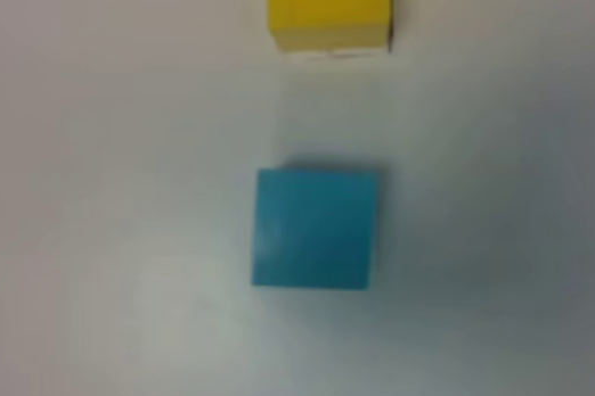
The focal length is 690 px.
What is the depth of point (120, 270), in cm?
27.6
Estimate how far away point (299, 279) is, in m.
0.237
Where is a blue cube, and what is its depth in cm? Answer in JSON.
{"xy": [315, 228], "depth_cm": 23.6}
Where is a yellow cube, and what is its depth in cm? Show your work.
Pixel: (331, 23)
Opposite edges: (268, 26), (391, 26)
Apparent size = 391 - 268 = 123 px
Physical size ≈ 4.1 cm
Distance from the camera = focal length · physical size / apparent size = 690 · 4.1 / 123 = 23.0 cm
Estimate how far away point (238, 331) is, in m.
0.278
